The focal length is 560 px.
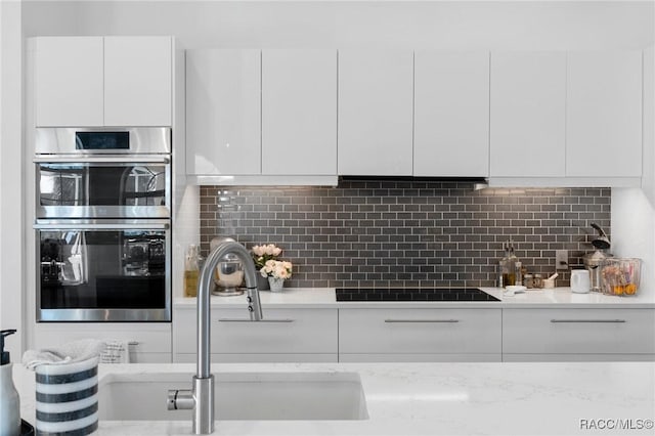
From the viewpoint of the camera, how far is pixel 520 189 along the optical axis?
3549 mm

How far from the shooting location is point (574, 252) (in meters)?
3.55

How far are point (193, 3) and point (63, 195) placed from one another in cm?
149

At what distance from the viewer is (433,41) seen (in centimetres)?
359

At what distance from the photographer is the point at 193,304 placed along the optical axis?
2.91 m

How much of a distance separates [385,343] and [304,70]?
156cm

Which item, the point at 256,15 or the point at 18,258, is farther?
the point at 256,15

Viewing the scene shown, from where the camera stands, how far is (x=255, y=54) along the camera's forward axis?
10.3ft

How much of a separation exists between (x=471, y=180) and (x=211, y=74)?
1.61m

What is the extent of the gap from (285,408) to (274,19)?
271cm

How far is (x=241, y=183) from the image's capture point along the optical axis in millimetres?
3184

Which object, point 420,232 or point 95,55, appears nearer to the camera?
point 95,55

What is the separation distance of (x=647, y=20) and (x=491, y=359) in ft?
7.86

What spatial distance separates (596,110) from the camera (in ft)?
10.5

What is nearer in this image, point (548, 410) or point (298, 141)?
point (548, 410)

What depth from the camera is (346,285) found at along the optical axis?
3.55 metres

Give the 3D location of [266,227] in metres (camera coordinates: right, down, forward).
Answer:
(-0.38, 0.06, 3.53)

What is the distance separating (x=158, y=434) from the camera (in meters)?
1.15

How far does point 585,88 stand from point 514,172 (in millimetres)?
626

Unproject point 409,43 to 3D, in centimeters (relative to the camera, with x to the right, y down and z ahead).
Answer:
(53, -112, 360)

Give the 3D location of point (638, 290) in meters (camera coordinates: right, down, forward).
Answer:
(1.77, 0.41, 3.20)

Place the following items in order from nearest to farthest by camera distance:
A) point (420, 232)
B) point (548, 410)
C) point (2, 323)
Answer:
1. point (548, 410)
2. point (2, 323)
3. point (420, 232)

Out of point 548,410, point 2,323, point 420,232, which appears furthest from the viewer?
point 420,232
